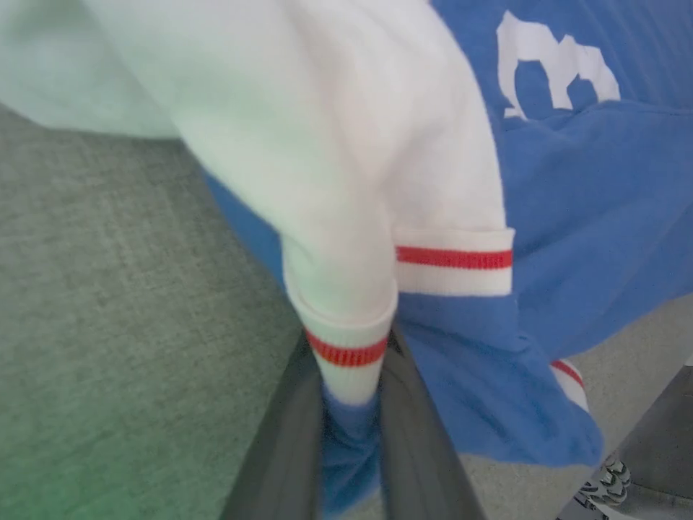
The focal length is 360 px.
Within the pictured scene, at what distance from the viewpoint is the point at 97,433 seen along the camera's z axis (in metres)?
0.07

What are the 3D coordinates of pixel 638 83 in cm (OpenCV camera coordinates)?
(15.0, -9.1, 16.9)

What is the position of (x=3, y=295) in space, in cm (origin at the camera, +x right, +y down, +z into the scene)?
(-6.1, 0.6, 6.4)

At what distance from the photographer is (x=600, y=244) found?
0.445 feet

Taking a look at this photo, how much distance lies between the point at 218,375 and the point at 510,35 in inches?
5.62

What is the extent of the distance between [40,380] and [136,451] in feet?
0.07

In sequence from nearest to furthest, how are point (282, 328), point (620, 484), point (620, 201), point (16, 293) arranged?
point (16, 293) → point (282, 328) → point (620, 201) → point (620, 484)

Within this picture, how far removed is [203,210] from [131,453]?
0.05 metres

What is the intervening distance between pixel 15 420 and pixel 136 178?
4.9 cm

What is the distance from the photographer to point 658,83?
181 millimetres

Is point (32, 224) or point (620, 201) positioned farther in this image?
point (620, 201)

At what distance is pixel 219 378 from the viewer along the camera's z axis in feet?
0.26

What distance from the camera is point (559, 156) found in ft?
0.42

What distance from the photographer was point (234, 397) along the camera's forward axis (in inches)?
3.16

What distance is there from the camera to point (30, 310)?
66 millimetres

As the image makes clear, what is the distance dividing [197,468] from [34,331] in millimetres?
42

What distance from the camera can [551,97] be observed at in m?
0.13

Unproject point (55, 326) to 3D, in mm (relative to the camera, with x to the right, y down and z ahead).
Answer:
(-53, 12, 67)

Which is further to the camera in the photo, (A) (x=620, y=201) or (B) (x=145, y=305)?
(A) (x=620, y=201)

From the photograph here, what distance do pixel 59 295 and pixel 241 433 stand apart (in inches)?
1.80

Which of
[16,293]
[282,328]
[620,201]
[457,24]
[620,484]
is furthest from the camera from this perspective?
[620,484]

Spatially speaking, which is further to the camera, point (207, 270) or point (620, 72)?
point (620, 72)

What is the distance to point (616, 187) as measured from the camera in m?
0.14
